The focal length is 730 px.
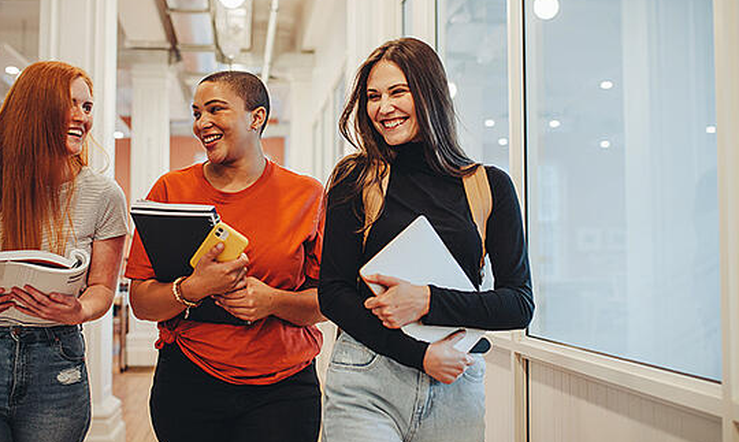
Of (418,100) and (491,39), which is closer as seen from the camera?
(418,100)

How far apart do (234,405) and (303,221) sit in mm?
451

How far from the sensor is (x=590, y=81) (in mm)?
1843

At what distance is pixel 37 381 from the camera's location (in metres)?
1.52

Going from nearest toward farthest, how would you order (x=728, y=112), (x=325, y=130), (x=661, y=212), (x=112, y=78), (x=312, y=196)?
(x=728, y=112) → (x=661, y=212) → (x=312, y=196) → (x=112, y=78) → (x=325, y=130)

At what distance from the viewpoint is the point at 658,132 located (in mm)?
1517

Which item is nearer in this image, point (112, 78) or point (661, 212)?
point (661, 212)

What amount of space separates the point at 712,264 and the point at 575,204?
0.63 meters

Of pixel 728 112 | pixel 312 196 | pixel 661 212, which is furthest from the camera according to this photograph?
pixel 312 196

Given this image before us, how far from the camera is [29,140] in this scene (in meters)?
1.60

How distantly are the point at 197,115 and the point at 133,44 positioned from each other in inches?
239

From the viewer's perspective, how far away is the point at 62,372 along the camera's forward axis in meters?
1.56

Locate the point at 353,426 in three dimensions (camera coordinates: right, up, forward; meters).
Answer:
(-0.03, -0.38, 1.36)

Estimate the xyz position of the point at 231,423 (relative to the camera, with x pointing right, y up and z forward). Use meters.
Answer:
(-0.31, -0.45, 1.63)

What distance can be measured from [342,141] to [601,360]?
13.0 feet

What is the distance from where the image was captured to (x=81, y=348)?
5.37ft

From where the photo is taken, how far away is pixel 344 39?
5699mm

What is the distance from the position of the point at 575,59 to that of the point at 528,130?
0.31 metres

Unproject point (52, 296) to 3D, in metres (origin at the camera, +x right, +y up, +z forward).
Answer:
(-0.65, -0.15, 1.50)

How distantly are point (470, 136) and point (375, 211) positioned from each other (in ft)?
4.27

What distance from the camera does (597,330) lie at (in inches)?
69.5

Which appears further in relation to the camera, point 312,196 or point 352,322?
point 312,196

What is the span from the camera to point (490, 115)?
252 centimetres
